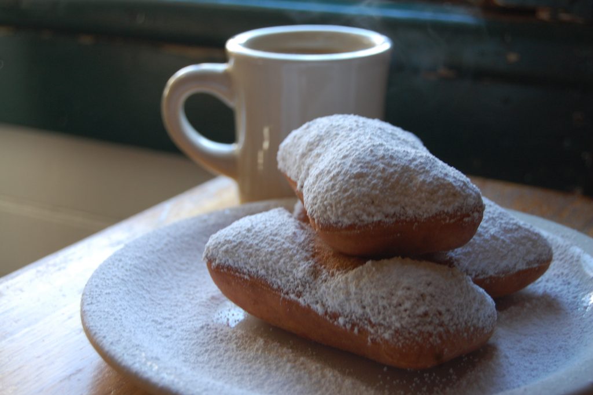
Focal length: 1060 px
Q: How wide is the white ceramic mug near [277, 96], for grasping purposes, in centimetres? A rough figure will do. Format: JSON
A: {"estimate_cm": 8}
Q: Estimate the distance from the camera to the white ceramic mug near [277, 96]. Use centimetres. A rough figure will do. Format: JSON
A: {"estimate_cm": 50}
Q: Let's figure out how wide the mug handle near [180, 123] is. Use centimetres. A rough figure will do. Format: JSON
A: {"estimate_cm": 4}
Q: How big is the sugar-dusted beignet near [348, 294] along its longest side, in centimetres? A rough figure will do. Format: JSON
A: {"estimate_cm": 11}
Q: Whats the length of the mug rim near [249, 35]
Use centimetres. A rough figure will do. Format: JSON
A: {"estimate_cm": 8}
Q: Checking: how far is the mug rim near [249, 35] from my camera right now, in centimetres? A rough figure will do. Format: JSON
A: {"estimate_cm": 53}
